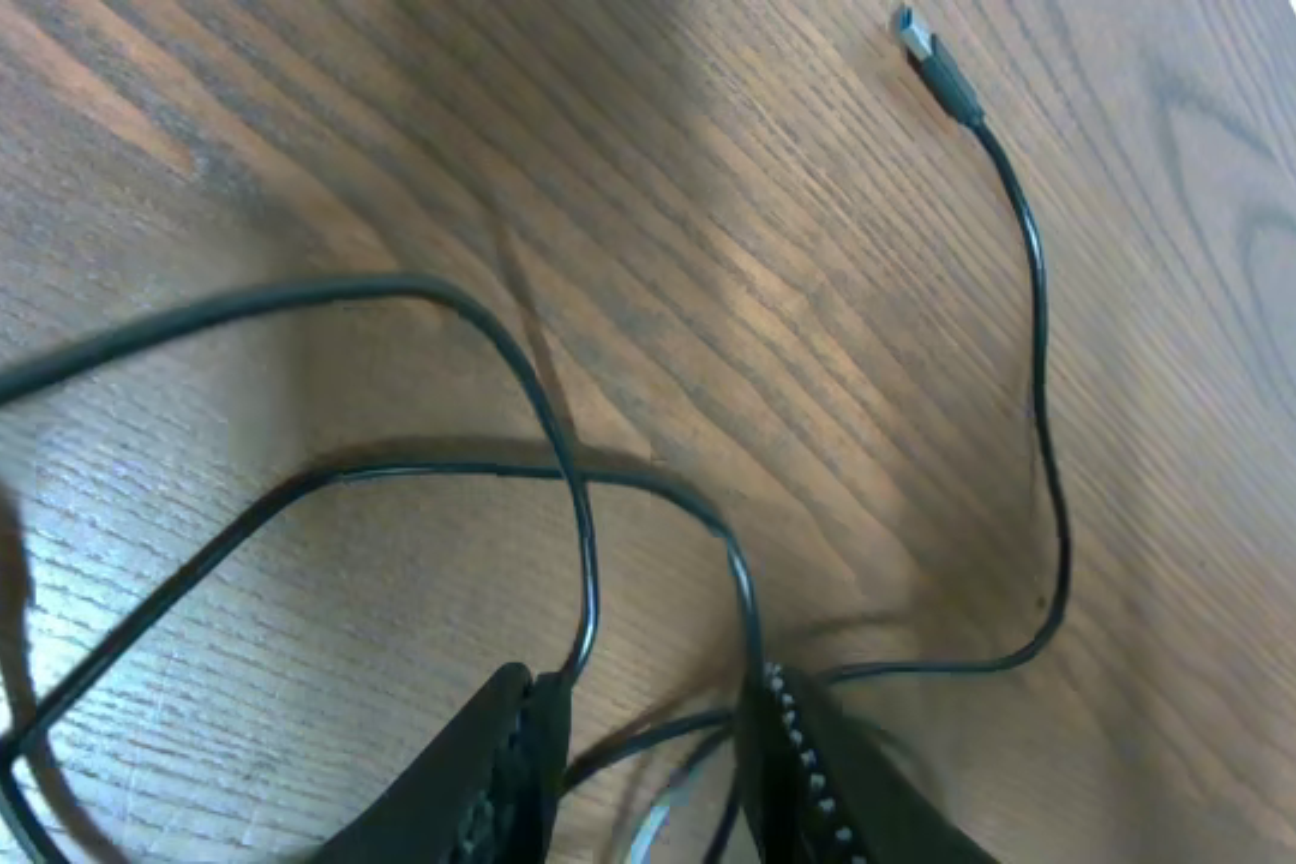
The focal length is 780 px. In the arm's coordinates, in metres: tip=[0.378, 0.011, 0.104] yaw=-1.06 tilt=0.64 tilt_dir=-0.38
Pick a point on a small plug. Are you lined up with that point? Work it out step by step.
Small plug: pixel (934, 63)
Going straight down, the gripper lands at: (425, 542)
Gap right in the picture ≈ 0.167 m
Gap up in the picture ≈ 0.146 m
Picture right, in the arm's axes = (cos(yaw), sin(yaw)) = (cos(-1.06), sin(-1.06)) = (0.489, -0.872)
Picture up, in the arm's axes = (-sin(yaw), cos(yaw)) = (0.872, 0.489)
Move = gap right × picture right + gap up × picture up = 0.167 × (0.489, -0.872) + 0.146 × (0.872, 0.489) = (0.209, -0.074) m
Target = tip + move = (0.378, 0.011) + (0.209, -0.074) = (0.587, -0.063) m
Distance to move = √(0.209² + (-0.074)²) = 0.222 m
Lined up (within 0.02 m)? 0.222 ≥ 0.02, so no
